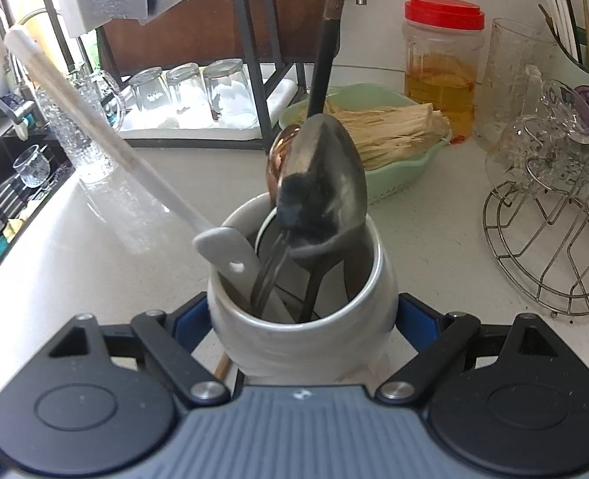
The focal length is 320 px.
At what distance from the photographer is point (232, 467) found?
39 mm

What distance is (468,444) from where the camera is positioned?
0.04 meters

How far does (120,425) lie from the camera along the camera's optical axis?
4.3cm

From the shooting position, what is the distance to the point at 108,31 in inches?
13.94

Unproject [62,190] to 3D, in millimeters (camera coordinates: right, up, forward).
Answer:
(-353, 67, 390)

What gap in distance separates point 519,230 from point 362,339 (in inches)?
9.77

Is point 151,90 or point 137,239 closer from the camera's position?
point 137,239

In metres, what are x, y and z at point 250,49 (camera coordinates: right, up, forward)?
(-0.043, 0.179, 0.265)

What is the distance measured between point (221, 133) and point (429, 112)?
24.9cm

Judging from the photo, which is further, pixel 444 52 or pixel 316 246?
pixel 444 52

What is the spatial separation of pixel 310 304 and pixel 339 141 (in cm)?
5.5

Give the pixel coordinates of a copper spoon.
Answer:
(279, 155)

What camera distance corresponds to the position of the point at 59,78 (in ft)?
0.23

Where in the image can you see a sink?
[15,194]

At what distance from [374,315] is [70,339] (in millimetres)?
94

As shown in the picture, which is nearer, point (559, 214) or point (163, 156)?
point (559, 214)

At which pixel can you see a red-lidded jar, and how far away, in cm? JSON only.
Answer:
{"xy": [443, 68], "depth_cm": 28.4}

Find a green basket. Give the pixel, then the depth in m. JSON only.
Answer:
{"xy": [386, 168], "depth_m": 0.234}

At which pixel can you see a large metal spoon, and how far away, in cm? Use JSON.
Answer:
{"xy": [325, 186], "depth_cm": 9.8}

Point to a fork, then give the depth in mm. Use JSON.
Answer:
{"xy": [270, 273], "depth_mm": 102}

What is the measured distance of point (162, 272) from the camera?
0.28 meters

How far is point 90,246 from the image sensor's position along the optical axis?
12.15 inches

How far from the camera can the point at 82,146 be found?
1.139ft
